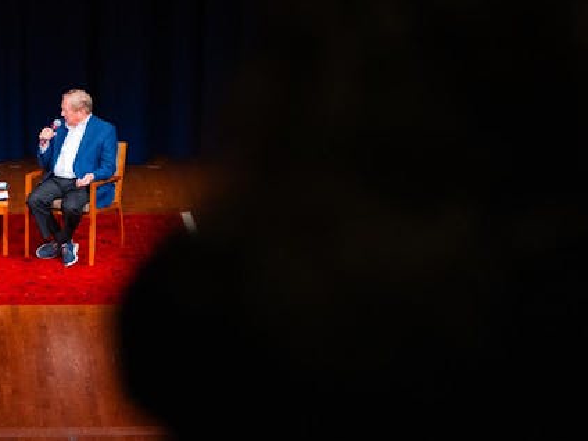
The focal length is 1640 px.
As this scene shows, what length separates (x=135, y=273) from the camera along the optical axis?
0.75 meters

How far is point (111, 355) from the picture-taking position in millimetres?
792

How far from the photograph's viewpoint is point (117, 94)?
11890mm

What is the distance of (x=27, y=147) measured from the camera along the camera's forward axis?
39.3 ft

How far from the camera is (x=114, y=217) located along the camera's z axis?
10.7 m

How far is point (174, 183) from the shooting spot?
1172cm

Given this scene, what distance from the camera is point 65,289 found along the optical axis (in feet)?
29.0

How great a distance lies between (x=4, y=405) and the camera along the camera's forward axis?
6938mm

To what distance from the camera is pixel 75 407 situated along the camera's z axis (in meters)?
6.98
